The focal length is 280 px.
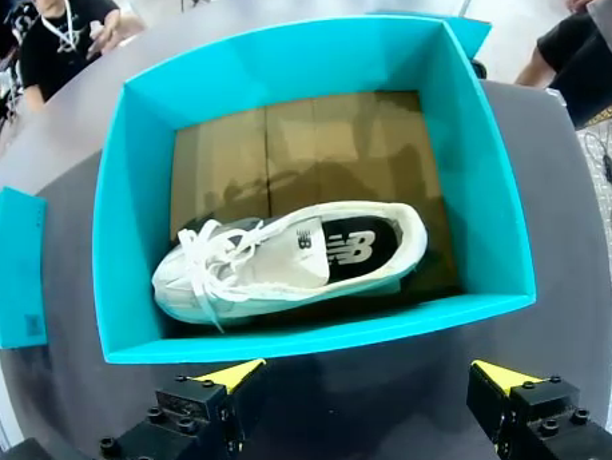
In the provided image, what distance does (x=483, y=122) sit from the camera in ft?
0.65

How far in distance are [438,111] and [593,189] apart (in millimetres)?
334

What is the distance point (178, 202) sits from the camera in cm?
35.5

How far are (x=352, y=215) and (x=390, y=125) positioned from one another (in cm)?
17.2

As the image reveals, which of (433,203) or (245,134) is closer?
(433,203)

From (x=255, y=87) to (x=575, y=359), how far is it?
1.962 feet

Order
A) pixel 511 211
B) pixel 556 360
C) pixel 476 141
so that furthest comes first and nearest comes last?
pixel 556 360 > pixel 476 141 > pixel 511 211

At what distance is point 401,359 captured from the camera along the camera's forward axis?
28.6 centimetres

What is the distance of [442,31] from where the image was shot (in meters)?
0.22

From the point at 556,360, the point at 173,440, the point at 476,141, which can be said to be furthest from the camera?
the point at 556,360

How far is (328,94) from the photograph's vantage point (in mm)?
354

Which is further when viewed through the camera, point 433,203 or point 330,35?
point 433,203

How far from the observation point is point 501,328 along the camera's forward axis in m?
0.27

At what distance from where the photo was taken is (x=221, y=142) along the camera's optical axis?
0.36m

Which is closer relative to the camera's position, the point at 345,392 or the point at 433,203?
the point at 345,392

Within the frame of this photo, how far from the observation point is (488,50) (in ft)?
4.07

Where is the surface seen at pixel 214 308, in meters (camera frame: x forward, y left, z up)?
(0.244, 0.087, -0.068)

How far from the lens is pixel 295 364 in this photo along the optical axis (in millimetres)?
301

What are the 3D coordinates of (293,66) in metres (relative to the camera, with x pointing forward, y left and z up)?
(0.295, 0.025, 0.194)

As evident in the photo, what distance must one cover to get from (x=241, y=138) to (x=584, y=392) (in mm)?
658

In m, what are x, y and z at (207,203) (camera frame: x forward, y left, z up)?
(0.348, 0.128, 0.035)

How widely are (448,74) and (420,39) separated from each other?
5.5cm

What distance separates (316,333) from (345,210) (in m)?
0.10
